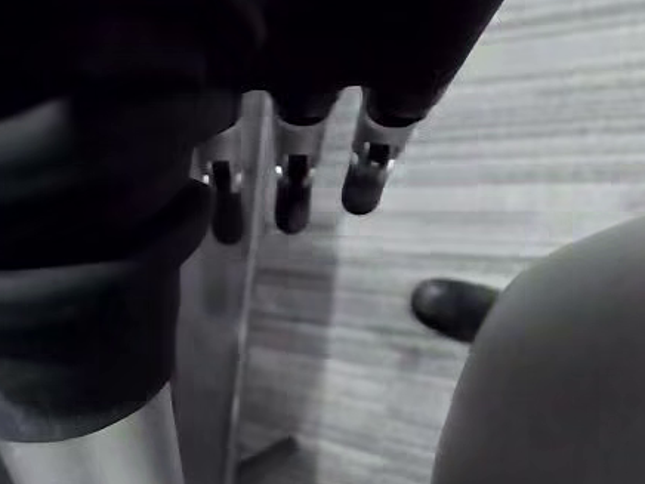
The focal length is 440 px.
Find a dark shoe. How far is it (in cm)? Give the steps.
Pixel: (454, 308)
Endpoints: (441, 334), (460, 281)
Apparent span = √((460 − 441)² + (334 − 281)²) = 56 px
Actual span ≈ 7.0 cm
Depth = focal length × actual span / apparent span = 440 × 7.0 / 56 = 55.0 cm
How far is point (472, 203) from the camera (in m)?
0.55
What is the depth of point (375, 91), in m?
0.12
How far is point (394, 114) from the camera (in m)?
0.13
